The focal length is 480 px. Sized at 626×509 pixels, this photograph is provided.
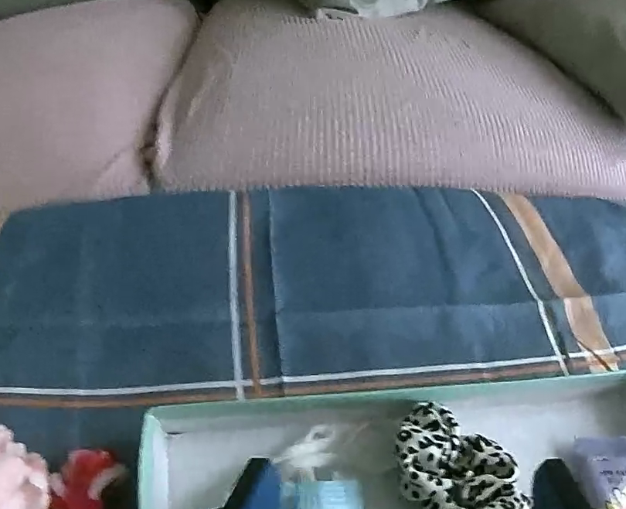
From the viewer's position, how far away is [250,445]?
215 millimetres

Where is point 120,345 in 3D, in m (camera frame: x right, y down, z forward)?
(-0.110, 0.046, 0.249)

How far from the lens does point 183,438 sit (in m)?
0.215

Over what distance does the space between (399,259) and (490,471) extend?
153 mm

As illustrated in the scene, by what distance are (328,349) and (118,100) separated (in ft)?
1.211

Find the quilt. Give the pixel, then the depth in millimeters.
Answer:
(327, 292), 282 millimeters

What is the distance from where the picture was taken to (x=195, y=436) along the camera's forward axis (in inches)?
8.50

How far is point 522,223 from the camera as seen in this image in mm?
349

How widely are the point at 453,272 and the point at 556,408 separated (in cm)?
11.2

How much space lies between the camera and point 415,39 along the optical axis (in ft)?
1.768

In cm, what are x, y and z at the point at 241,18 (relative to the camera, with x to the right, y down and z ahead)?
(-11.0, -32.9, 59.7)

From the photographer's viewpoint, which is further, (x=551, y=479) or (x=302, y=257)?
(x=302, y=257)

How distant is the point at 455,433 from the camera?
198 mm

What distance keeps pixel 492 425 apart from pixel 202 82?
42.6 cm

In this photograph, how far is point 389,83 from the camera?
1.515ft

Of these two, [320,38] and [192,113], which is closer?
[192,113]

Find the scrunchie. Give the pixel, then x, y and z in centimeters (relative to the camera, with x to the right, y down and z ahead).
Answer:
(467, 493), at (6.5, 10.2, 17.7)

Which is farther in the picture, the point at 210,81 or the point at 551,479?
the point at 210,81

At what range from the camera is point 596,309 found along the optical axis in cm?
29.1
